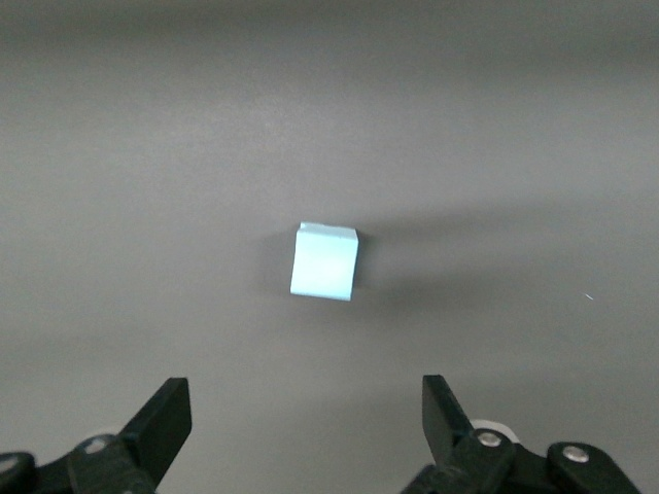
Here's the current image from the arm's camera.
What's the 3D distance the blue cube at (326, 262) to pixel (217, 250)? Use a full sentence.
A straight line from the blue cube at (326, 262) to pixel (217, 250) would be 13.4 cm long.
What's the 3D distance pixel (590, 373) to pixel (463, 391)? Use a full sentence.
A straight line from pixel (590, 373) to pixel (463, 391) would be 15.1 cm long.
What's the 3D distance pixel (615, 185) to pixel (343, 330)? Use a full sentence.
A straight line from pixel (615, 185) to pixel (343, 330) would be 33.1 cm long.
